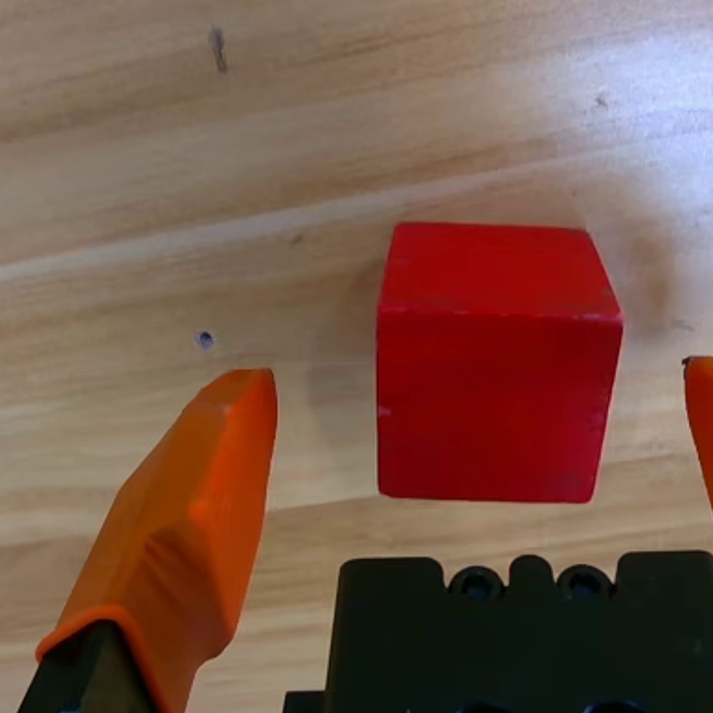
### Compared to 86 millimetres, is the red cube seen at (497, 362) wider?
No

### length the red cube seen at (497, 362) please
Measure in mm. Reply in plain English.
It's 55 millimetres long.

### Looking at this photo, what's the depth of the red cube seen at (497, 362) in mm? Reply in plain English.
That's 118 millimetres.

